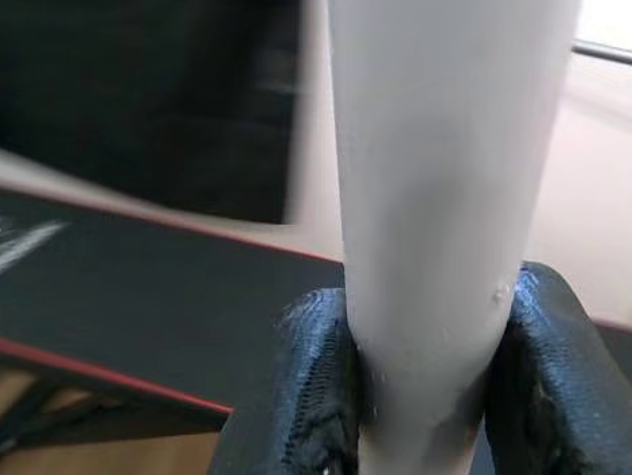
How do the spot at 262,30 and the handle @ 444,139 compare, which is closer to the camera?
handle @ 444,139
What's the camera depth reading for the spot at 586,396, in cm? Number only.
5.9
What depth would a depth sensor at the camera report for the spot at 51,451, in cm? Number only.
88.9
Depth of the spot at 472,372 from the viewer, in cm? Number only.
7.3
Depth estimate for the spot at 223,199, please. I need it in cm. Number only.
94.5
